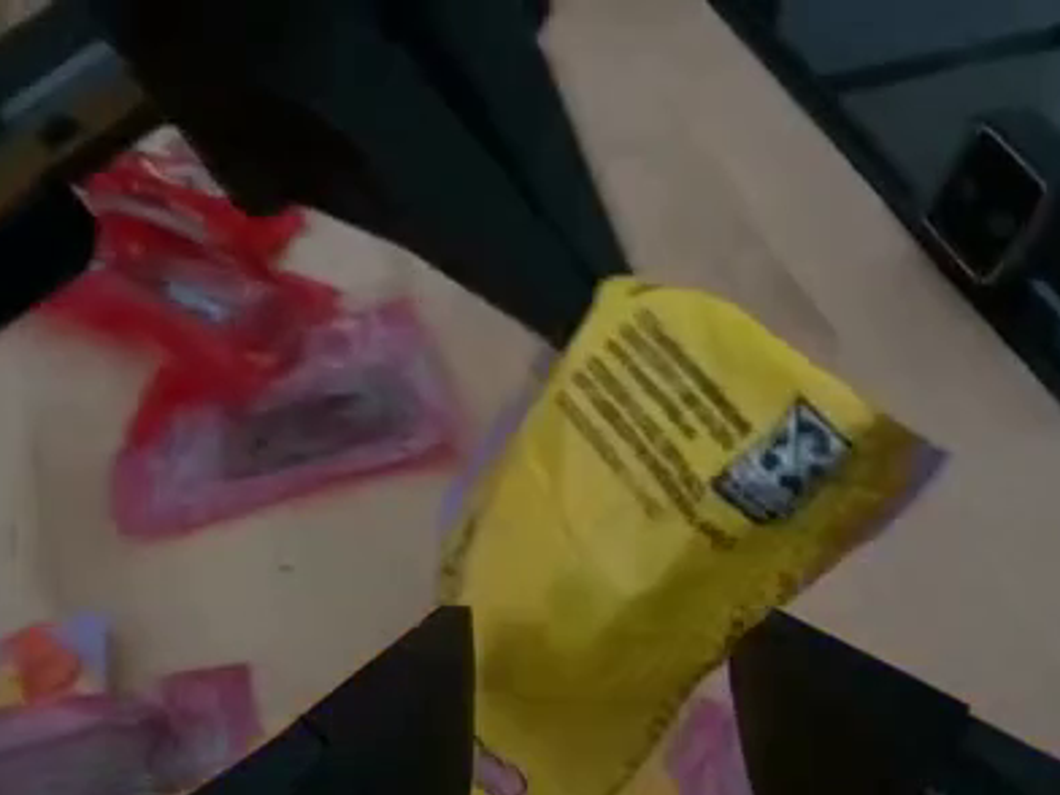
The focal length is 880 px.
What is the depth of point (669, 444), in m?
0.095
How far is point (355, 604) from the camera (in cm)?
25.9
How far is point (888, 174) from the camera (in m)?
0.361
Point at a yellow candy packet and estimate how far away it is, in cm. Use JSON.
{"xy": [701, 471], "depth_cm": 9.2}
